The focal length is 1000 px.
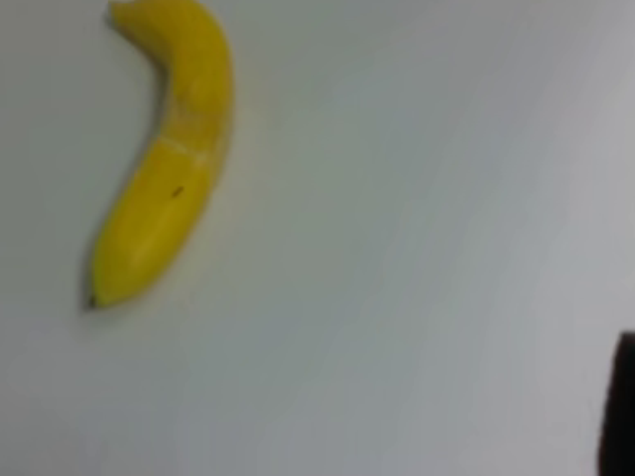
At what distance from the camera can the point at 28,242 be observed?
1.402 ft

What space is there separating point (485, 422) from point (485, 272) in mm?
67

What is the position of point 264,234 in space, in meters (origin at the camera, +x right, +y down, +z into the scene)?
(-0.023, -0.001, 0.435)

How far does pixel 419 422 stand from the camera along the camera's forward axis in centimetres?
39.2

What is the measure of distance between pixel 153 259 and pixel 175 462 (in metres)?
0.080

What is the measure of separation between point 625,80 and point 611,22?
0.039m

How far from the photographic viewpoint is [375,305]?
419 millimetres

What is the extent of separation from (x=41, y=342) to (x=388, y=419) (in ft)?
0.465

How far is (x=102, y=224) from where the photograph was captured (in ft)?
1.424

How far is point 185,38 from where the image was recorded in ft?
1.522

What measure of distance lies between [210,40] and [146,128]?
5.1 centimetres

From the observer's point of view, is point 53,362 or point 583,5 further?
point 583,5

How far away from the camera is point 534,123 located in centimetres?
47.6

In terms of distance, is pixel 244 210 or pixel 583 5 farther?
pixel 583 5

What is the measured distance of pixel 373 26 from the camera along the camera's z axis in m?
0.505

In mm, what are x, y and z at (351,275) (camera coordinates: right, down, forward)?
(14, 16, 426)

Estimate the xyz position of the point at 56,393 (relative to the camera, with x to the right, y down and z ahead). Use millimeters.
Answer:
(-102, 61, 391)

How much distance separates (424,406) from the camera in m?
0.396

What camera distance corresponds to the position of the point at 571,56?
499 mm

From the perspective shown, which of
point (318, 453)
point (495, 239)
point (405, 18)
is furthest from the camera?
point (405, 18)

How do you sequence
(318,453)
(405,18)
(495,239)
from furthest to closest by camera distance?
(405,18) > (495,239) > (318,453)

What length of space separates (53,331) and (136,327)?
3.4 cm

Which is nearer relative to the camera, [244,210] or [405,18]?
[244,210]
